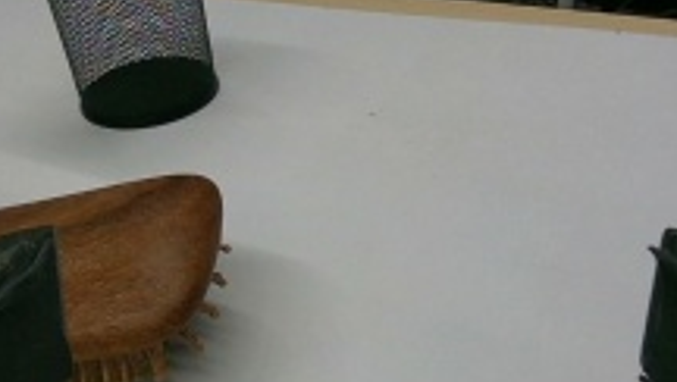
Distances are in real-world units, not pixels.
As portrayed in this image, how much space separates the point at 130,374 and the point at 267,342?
0.05m

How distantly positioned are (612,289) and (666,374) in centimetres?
16.8

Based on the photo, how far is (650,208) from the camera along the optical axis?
28.7 centimetres

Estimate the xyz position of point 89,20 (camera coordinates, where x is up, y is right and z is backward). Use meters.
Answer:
(0.087, -0.127, -0.341)

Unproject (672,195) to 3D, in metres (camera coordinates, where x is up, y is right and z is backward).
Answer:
(-0.002, 0.139, -0.294)

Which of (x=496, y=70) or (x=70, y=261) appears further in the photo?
(x=496, y=70)

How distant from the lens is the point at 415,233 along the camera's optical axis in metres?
0.28

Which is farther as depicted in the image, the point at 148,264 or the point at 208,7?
the point at 208,7

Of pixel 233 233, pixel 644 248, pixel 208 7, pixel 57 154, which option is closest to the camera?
pixel 644 248

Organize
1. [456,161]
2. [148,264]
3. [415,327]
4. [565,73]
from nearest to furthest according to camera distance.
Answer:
[148,264] < [415,327] < [456,161] < [565,73]

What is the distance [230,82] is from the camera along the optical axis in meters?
0.41

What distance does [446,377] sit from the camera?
0.724 ft

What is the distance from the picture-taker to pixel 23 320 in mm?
74

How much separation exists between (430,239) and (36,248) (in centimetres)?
21.2

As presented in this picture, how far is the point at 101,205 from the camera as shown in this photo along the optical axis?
0.24 meters

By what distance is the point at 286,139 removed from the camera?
1.160 ft

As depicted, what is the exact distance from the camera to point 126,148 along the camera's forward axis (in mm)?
357

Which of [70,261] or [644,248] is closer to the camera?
[70,261]

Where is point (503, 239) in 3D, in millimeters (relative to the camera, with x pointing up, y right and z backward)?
(-20, 65, -276)

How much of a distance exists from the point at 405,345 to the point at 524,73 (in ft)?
0.71

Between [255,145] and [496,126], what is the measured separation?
122mm

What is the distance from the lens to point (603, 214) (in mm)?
286

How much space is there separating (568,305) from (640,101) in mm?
161
